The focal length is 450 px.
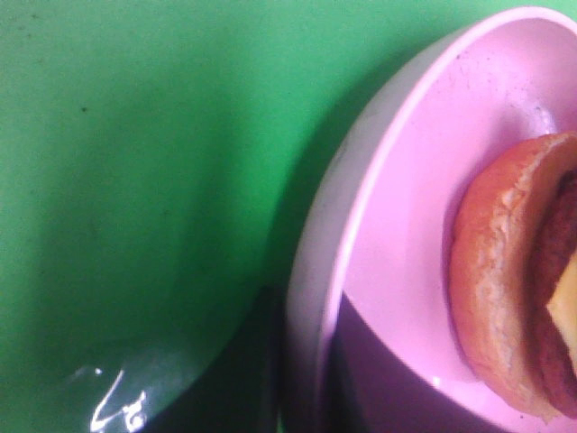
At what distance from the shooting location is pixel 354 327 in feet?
0.29

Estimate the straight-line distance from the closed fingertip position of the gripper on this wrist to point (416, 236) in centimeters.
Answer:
4.9

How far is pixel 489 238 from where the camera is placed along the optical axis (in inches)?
5.58

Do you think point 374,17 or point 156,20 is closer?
point 156,20

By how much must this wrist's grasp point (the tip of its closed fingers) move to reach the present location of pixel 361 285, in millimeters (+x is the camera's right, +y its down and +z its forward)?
(21, -7, 9)

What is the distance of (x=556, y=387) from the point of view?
0.453 ft

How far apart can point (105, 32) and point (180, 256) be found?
0.05m

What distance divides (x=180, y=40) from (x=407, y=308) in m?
0.10

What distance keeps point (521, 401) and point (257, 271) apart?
0.09 meters

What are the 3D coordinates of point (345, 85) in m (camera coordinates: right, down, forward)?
(0.016, -0.032, 0.126)

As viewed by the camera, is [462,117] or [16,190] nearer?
[16,190]

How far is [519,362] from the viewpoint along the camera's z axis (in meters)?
0.14

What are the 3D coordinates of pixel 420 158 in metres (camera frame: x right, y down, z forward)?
(0.040, -0.013, 0.139)

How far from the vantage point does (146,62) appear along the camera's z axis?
97mm

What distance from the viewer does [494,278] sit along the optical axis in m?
0.14

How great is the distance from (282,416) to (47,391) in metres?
0.05

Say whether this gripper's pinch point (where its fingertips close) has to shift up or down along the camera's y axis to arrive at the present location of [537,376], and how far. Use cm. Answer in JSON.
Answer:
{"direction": "down", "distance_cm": 2.4}

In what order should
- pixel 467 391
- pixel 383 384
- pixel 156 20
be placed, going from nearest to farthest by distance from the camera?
pixel 383 384, pixel 156 20, pixel 467 391

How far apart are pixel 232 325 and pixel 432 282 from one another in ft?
0.23

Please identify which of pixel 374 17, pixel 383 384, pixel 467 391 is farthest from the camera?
pixel 467 391

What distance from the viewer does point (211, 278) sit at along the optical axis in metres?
0.11

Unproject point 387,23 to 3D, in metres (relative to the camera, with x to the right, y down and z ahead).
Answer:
(0.028, -0.051, 0.132)

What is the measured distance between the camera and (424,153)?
5.49 inches

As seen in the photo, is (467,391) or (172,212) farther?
(467,391)

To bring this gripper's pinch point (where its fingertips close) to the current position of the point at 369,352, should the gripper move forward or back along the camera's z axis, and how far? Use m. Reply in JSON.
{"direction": "back", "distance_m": 0.039}

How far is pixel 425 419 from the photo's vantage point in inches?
2.38

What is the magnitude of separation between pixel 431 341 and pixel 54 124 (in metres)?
0.13
